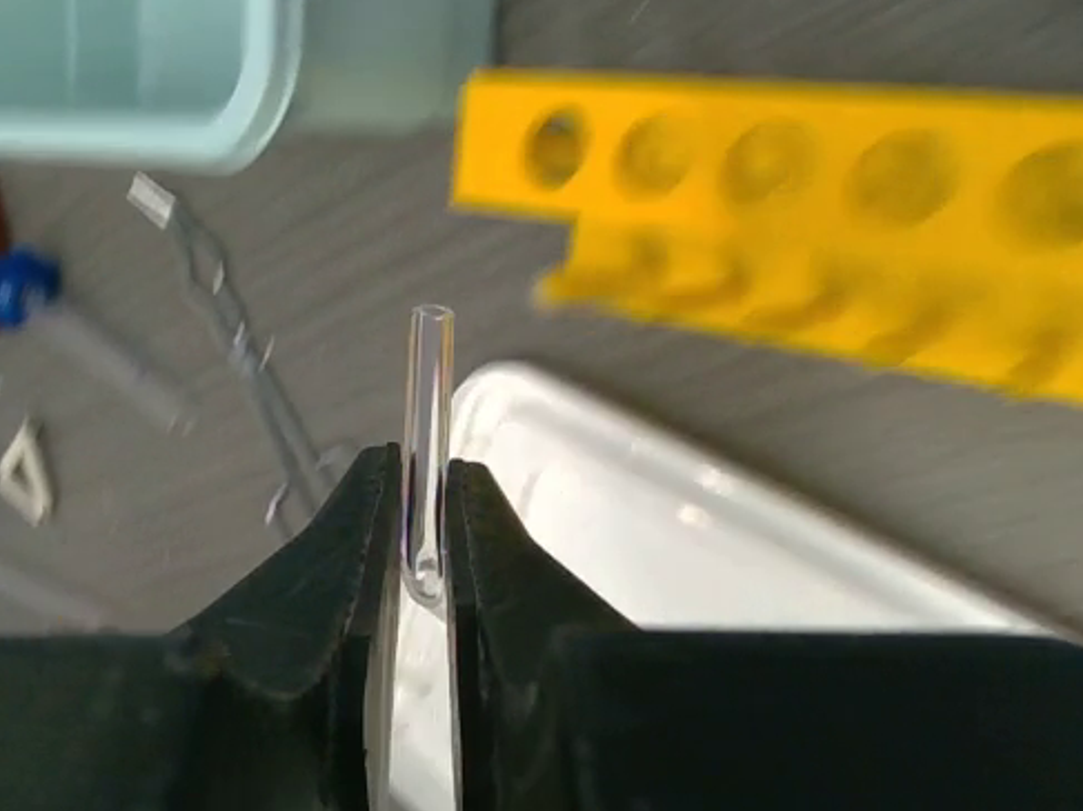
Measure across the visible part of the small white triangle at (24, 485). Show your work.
Actual size ~ 6.0 cm
Edge pixels: (12, 440), (35, 524)
Size in the image = sqrt((35 - 12)**2 + (524 - 440)**2) = 87 px
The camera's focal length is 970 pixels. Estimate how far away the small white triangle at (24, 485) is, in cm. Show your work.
Depth = focal length * actual size / size in the image = 970 * 6.0 / 87 = 66.9 cm
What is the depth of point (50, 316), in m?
0.630
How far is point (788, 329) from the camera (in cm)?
31.9
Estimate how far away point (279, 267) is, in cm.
49.0
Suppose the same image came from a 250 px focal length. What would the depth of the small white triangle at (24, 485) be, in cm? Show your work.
Depth = focal length * actual size / size in the image = 250 * 6.0 / 87 = 17.2 cm
